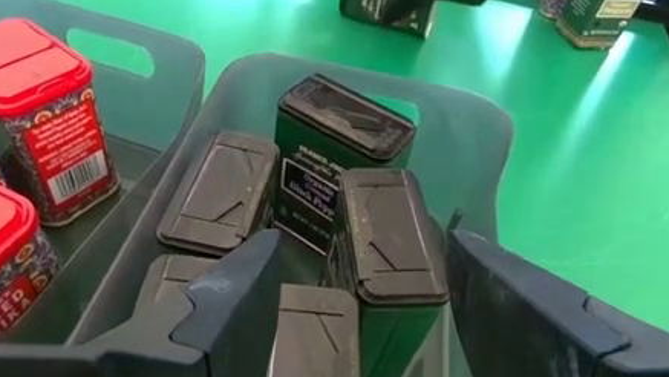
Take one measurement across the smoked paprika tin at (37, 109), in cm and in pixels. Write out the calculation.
True size ≈ 4.3 cm
Opposite edges: (6, 131), (91, 73)
Apparent size = sqrt((91 - 6)^2 + (131 - 73)^2) = 103 px
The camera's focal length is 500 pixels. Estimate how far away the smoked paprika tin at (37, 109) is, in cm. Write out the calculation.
Depth = focal length * true size / apparent size = 500 * 4.3 / 103 = 20.9 cm
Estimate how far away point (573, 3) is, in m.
0.444
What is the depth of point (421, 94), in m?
0.238
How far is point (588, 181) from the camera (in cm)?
32.6
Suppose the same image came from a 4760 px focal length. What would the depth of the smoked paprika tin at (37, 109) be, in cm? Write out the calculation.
Depth = focal length * true size / apparent size = 4760 * 4.3 / 103 = 198.7 cm
